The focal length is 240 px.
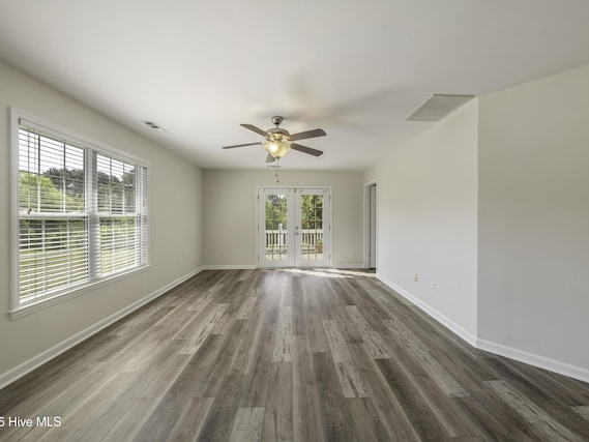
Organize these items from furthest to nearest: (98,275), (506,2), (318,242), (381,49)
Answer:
(318,242)
(98,275)
(381,49)
(506,2)

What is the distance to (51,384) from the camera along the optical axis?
6.10ft

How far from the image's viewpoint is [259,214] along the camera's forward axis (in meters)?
5.92

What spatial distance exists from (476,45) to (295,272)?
15.5 ft

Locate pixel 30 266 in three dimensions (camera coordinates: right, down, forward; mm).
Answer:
(-2222, 384, 2033)

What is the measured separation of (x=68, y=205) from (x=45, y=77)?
3.71 ft

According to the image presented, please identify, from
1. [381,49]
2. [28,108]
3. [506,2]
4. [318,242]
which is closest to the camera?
[506,2]

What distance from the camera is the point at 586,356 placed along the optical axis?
1859 millimetres

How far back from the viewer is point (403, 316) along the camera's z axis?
10.1 feet

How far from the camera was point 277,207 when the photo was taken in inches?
234

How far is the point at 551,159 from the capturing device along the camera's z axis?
1.99 meters

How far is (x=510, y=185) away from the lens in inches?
85.1

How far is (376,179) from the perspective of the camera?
514 cm

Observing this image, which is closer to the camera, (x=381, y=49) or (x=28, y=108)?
(x=381, y=49)

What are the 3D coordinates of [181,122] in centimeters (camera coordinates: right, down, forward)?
(-140, -123, 298)

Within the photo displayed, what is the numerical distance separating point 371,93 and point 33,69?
286cm

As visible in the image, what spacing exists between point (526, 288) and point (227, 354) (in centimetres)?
280

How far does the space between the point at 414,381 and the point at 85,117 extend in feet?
13.2

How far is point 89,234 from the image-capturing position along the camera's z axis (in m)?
2.63

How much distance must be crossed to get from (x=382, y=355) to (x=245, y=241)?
4.30 metres

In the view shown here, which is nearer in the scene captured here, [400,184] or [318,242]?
[400,184]

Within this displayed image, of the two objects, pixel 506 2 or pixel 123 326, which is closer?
pixel 506 2

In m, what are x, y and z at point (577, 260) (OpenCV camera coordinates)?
(2.30, 0.32, 1.89)
